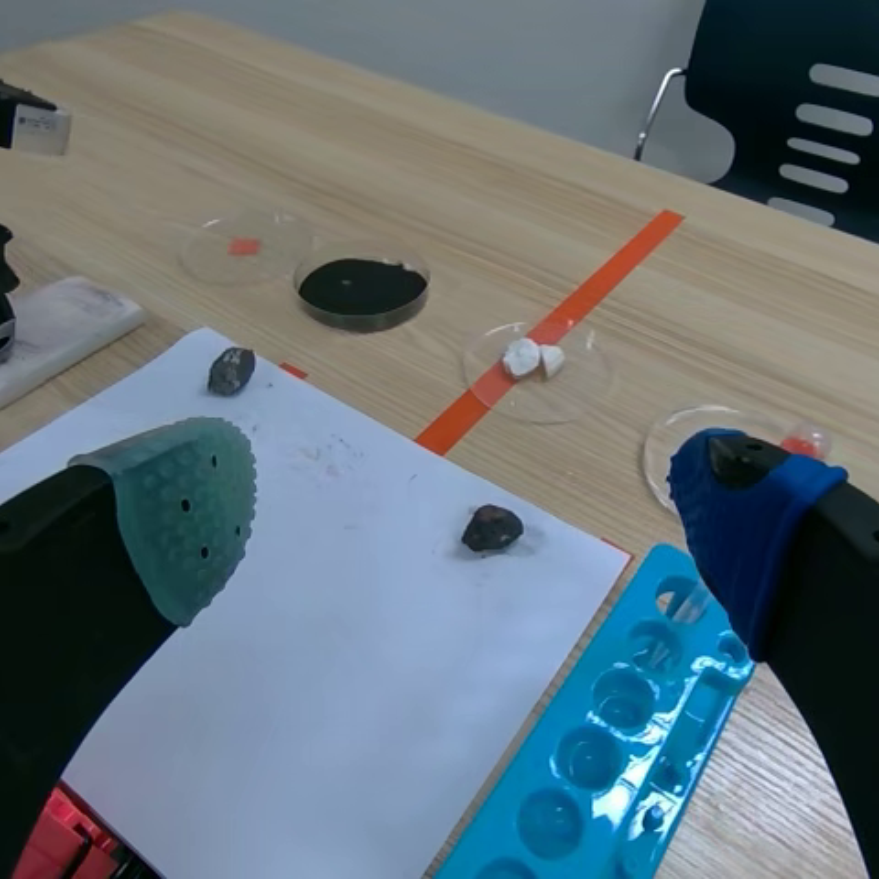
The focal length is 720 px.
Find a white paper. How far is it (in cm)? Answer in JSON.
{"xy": [314, 731], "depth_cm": 27.8}
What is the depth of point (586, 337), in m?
0.455
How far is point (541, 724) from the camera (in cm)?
24.0
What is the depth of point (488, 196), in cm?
56.7
